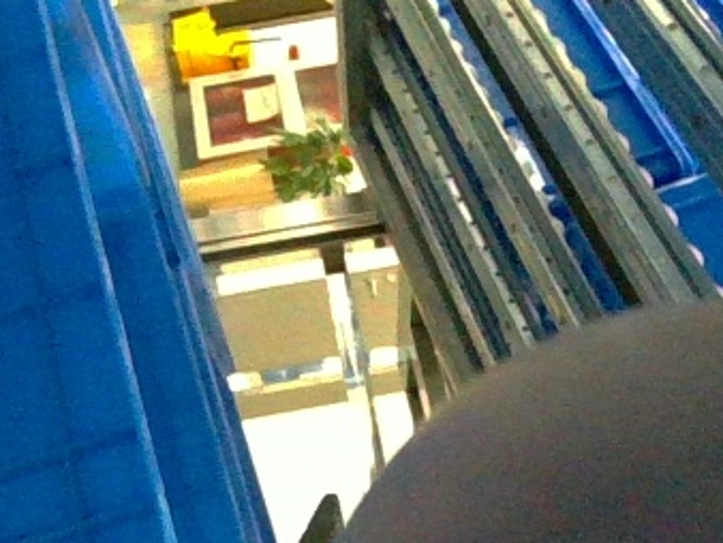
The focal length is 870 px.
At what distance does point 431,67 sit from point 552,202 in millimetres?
308

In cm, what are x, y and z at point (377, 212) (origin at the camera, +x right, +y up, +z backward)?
(2.3, 8.7, -129.7)

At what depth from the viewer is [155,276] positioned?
727 mm

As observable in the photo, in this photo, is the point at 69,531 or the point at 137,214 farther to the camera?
the point at 137,214

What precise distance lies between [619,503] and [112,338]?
296mm

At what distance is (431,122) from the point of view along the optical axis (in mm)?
1080

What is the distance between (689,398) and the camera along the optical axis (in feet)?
0.246

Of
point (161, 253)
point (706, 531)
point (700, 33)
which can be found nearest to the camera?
point (706, 531)

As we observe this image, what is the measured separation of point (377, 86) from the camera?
1.273 m

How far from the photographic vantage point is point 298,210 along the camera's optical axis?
1.308m

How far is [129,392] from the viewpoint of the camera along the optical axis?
12.97 inches

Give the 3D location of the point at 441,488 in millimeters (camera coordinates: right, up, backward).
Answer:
(7, -19, -76)

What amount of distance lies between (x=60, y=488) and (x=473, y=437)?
0.886ft

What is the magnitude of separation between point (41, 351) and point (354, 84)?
1015 mm

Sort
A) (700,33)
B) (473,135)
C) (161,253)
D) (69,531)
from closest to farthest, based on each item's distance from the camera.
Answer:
(69,531) < (700,33) < (161,253) < (473,135)

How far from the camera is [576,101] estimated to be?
727 mm

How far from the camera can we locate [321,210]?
4.272 ft

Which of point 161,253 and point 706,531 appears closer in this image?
point 706,531

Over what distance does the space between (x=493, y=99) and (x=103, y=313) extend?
649mm

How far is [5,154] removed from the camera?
0.391 meters

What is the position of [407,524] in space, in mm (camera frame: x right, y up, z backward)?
(4, -23, -76)

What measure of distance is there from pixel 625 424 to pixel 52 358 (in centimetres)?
30.1
